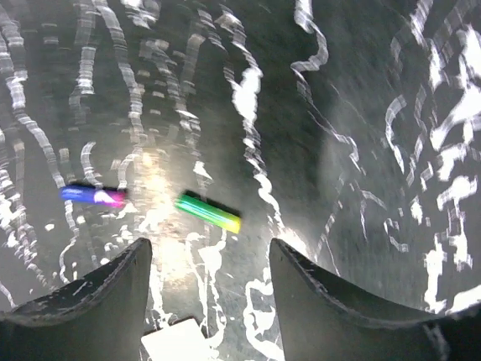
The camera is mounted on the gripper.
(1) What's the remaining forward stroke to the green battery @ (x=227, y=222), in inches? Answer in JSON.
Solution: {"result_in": 1.8}
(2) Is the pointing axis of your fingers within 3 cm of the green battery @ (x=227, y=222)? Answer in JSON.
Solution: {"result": false}
